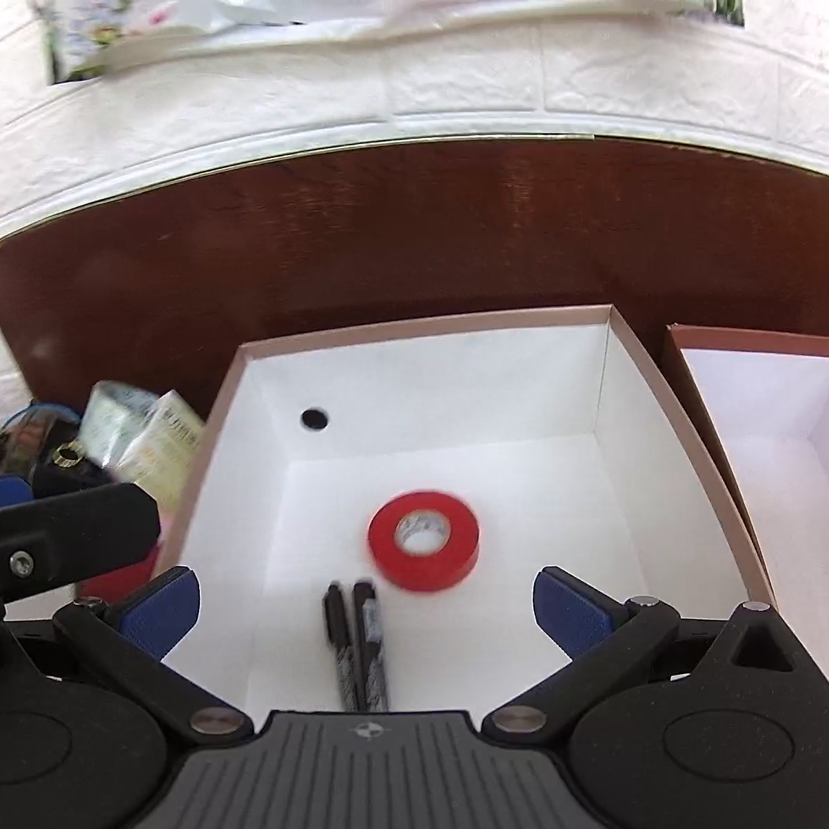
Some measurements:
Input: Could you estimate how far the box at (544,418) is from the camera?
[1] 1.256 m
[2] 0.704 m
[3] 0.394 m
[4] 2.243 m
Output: 3
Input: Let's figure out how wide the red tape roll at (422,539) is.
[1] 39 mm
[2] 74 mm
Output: 2
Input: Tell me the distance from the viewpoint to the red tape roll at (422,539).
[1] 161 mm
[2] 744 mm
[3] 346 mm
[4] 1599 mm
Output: 3
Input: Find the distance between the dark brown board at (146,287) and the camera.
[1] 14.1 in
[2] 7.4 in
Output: 1
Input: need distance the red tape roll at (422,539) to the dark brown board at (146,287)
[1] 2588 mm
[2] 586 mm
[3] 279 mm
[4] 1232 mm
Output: 3
